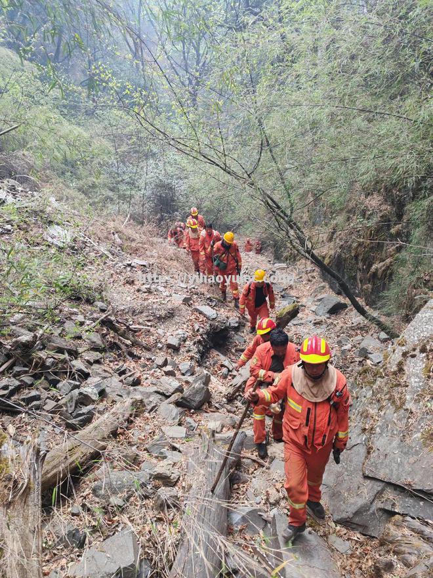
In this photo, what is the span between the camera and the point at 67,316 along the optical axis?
5.38 metres

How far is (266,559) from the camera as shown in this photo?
2.48 meters

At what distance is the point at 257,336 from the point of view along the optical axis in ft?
16.5

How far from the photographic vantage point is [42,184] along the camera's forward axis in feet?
42.7

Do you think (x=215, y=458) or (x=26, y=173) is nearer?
(x=215, y=458)

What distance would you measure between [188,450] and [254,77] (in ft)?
24.9

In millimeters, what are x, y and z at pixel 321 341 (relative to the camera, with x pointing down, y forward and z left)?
(483, 2945, -958)

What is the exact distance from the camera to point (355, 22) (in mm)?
5039

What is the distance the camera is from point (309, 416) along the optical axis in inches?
116

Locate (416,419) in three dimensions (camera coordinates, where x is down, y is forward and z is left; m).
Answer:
(1.32, 3.27, -2.03)

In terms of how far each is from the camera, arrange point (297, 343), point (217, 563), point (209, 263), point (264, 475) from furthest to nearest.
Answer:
1. point (209, 263)
2. point (297, 343)
3. point (264, 475)
4. point (217, 563)

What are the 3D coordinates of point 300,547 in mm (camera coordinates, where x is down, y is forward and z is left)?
(2302, 2869, -746)

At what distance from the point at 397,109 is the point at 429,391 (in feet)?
14.1

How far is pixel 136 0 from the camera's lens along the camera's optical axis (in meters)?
6.70

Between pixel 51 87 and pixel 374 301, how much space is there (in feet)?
24.8

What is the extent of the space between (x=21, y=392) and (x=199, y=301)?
5412 millimetres

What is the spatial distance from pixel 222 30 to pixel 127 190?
28.1 feet

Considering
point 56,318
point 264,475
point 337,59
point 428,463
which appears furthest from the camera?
point 337,59

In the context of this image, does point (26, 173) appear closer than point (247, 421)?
No

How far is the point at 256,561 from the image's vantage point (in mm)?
2602

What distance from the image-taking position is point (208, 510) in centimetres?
274

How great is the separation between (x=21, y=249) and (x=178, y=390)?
2878 mm

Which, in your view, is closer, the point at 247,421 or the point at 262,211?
the point at 247,421
